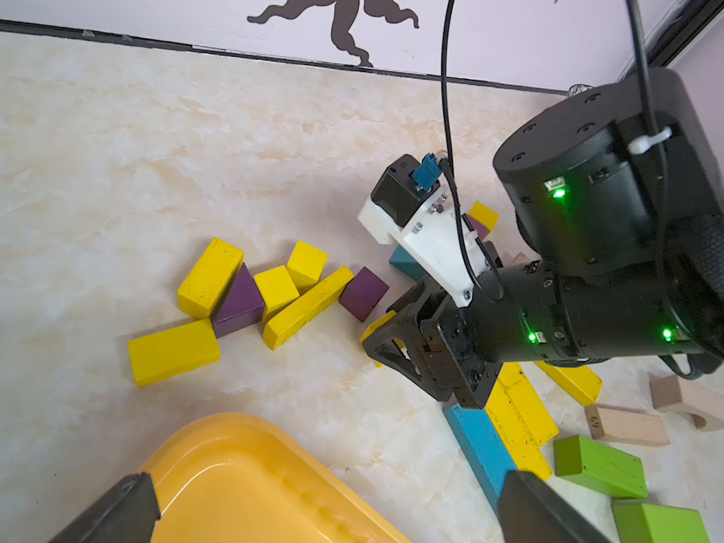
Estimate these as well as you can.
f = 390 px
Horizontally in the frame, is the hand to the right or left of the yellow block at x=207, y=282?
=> right
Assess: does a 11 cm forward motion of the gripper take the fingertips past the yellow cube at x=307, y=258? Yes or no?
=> no
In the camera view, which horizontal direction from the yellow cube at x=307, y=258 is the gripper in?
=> right
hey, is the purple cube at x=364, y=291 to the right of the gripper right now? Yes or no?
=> yes
